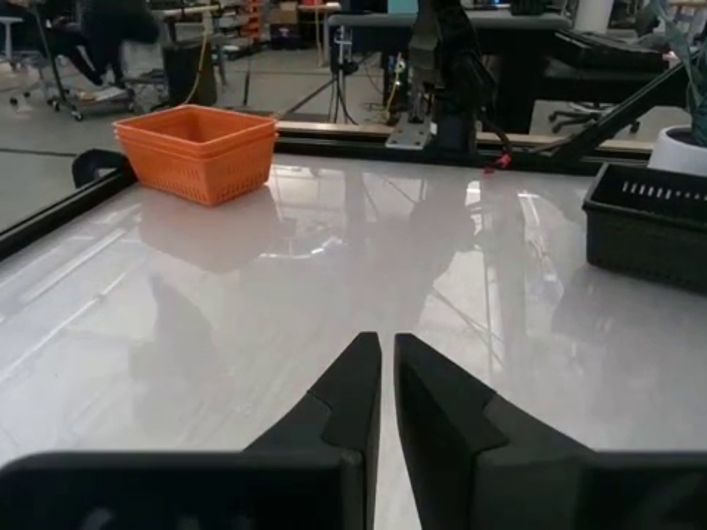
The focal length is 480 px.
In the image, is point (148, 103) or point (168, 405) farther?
point (148, 103)

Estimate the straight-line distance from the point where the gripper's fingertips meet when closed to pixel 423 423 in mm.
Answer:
33

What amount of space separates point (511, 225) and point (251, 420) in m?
0.383

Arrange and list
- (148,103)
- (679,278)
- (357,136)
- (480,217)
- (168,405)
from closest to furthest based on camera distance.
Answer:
(168,405), (679,278), (480,217), (357,136), (148,103)

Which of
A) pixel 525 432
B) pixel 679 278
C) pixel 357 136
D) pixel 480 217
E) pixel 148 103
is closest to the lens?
pixel 525 432

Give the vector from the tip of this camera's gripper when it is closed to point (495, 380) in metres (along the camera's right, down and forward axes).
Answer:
(0.087, 0.057, 0.211)

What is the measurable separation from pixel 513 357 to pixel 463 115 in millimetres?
411

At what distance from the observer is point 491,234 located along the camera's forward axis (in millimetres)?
527

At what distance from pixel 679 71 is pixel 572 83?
0.484 meters

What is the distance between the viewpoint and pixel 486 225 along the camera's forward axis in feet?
1.794

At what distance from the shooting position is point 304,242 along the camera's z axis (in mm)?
503

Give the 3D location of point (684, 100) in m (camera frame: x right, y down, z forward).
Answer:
(0.409, -0.203, 0.594)

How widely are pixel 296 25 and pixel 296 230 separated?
14.620 feet

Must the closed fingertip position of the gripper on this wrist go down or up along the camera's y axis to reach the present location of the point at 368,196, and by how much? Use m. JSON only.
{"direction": "up", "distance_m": 0.110}

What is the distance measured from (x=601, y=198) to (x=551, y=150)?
0.229 m

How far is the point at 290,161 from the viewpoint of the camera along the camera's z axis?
0.759 meters

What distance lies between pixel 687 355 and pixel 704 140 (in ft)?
0.997

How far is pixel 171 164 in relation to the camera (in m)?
0.585

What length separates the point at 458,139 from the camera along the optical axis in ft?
2.224

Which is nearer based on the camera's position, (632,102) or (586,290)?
(586,290)

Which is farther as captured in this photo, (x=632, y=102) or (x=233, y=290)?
(x=632, y=102)

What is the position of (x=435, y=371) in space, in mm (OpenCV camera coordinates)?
(14, 19, 83)

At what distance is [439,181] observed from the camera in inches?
26.49

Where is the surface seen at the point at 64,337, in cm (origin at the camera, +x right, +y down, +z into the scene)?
(-21.9, 5.5, 35.4)

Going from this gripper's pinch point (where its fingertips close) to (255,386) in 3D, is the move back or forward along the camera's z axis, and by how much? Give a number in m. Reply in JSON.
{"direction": "forward", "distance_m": 0.203}

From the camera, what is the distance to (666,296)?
1.367 feet

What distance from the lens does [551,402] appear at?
304 millimetres
